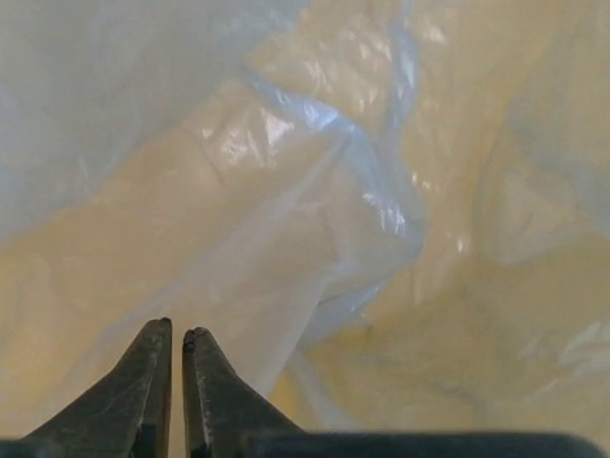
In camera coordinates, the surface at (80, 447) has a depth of 3 inches.
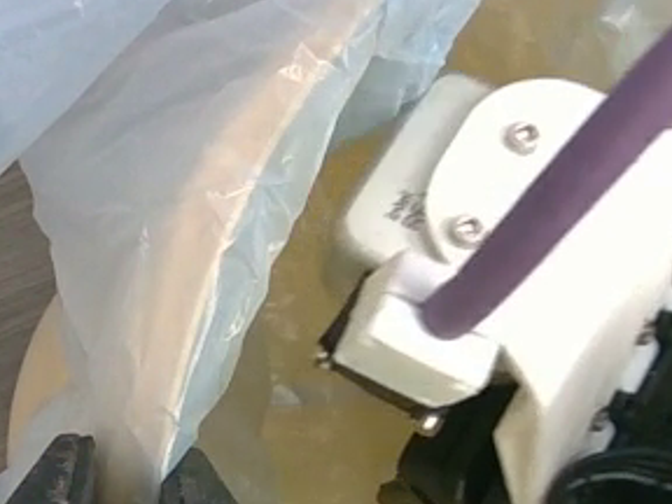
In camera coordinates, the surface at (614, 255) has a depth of 7 inches.
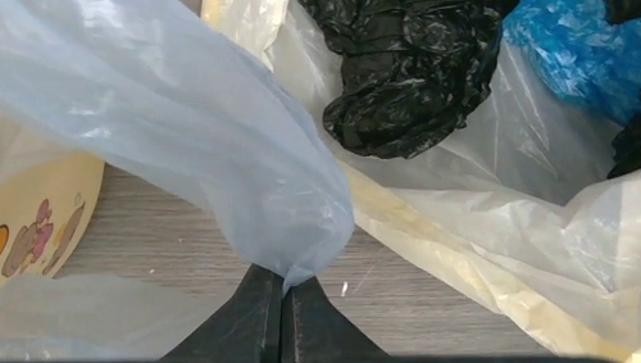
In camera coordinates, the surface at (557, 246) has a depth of 9 inches.
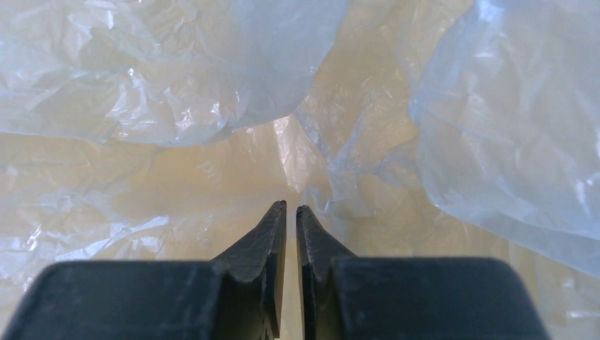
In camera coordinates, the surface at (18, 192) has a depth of 5 inches.
